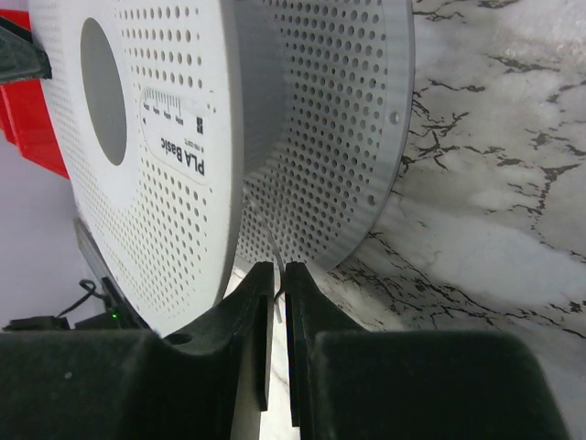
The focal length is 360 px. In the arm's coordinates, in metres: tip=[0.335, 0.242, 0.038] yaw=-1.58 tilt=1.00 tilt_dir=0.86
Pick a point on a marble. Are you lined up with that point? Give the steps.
Marble: at (474, 245)
Where the gripper would land if lowered vertically: (280, 269)
Offset right in the image ≈ 0.067 m
Offset up in the image ≈ 0.024 m
Image right, in the arm's axes = (cos(yaw), sin(yaw)) = (cos(-1.58), sin(-1.58)) = (-0.009, -1.000)
Image up, in the arm's axes = (-sin(yaw), cos(yaw)) = (1.000, -0.009)
Move = offset right · image right + offset up · image up = 0.067 · (-0.009, -1.000) + 0.024 · (1.000, -0.009) = (0.023, -0.067) m
Goal = tip + move = (0.335, 0.242) + (0.023, -0.067) = (0.358, 0.175) m
Length of the move = √(0.023² + (-0.067)²) = 0.071 m
Lined up (within 0.02 m)? 0.071 ≥ 0.02, so no
